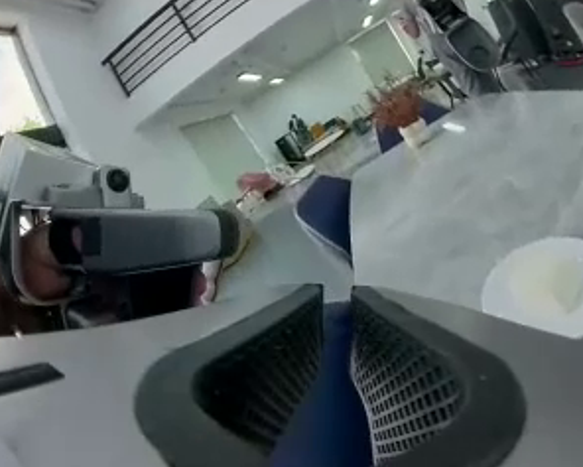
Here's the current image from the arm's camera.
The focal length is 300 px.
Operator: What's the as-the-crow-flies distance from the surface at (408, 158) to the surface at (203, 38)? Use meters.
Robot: 4.129 m
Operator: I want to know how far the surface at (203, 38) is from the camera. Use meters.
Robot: 3.683 m
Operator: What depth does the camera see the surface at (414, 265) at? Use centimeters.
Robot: 48.3 cm
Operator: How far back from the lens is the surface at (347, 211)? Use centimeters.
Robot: 91.9 cm
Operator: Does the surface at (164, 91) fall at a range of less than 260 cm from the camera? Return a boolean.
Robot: false
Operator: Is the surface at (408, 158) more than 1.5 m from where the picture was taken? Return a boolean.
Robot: false
